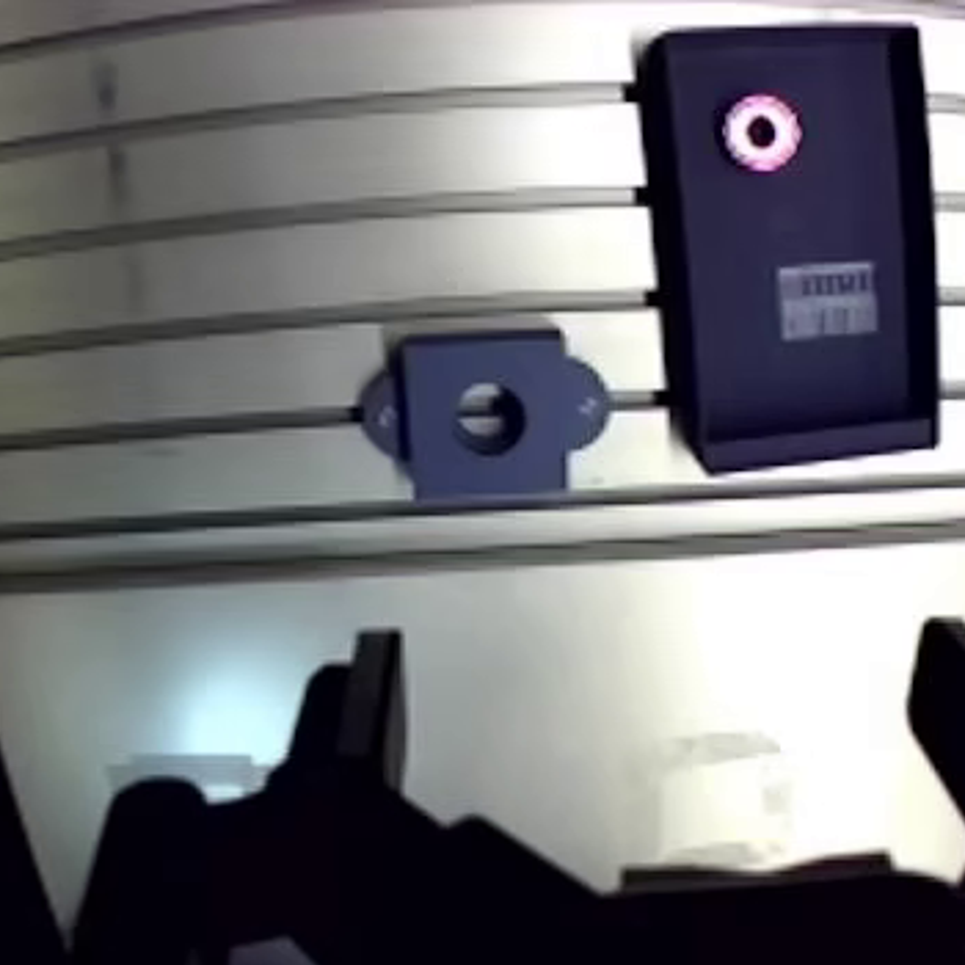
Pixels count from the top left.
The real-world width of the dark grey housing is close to 3.1 in.
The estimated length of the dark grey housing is 4.8 in.
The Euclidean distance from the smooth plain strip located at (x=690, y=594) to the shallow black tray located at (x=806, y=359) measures 5.3 in.
